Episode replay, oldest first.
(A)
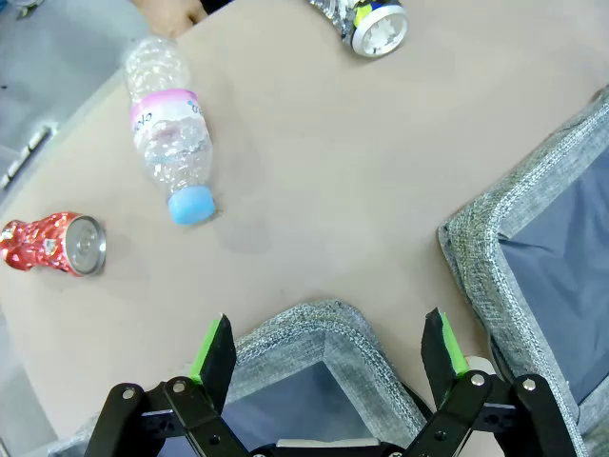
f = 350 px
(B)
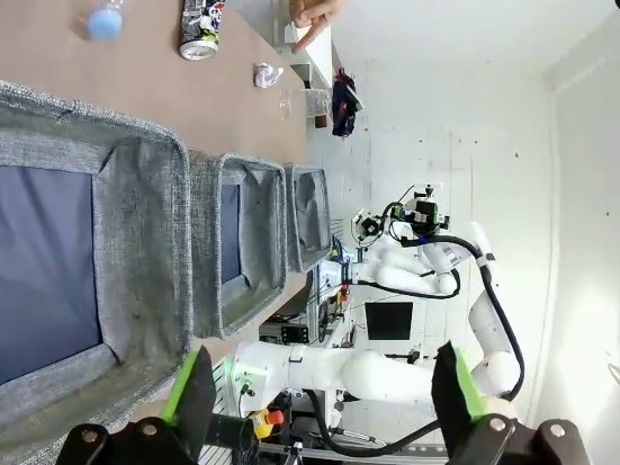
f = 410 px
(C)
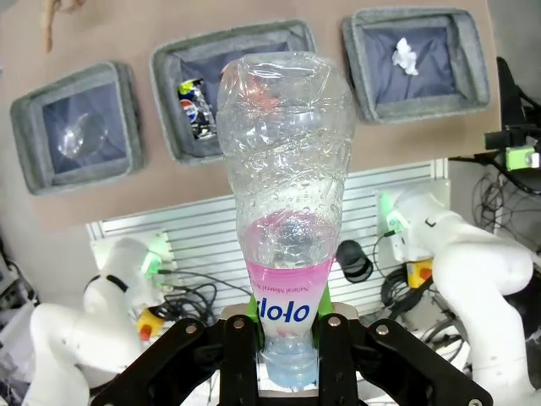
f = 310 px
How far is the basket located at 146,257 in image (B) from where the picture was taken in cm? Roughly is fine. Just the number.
37
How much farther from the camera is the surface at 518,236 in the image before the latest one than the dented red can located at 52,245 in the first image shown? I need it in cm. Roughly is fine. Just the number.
313
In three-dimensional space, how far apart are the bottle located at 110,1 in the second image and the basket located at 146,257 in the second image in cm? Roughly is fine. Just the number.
25
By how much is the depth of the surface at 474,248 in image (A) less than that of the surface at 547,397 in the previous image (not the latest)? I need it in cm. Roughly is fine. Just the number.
299
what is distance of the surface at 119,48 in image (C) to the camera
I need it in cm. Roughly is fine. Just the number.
51
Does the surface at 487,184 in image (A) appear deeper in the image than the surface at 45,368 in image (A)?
No
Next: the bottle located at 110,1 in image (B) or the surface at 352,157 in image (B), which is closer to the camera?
bottle located at 110,1 in image (B)
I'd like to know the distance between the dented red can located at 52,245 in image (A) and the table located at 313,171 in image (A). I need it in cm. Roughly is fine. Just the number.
23
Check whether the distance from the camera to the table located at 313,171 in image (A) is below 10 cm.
No
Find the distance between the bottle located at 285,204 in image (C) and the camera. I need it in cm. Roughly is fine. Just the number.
10
